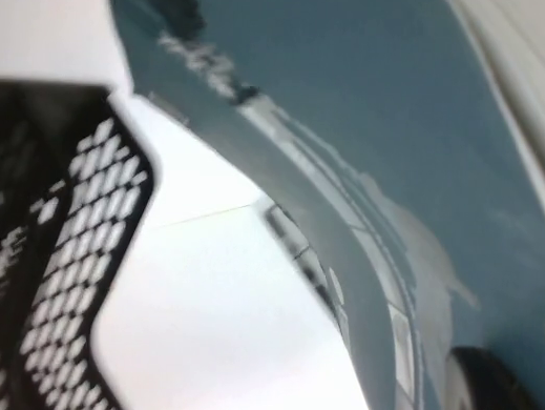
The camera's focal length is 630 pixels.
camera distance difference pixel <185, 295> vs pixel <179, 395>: 12.8 cm
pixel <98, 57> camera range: 53.2 cm
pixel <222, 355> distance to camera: 87.3 cm
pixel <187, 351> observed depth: 83.3 cm
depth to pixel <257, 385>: 88.3 cm
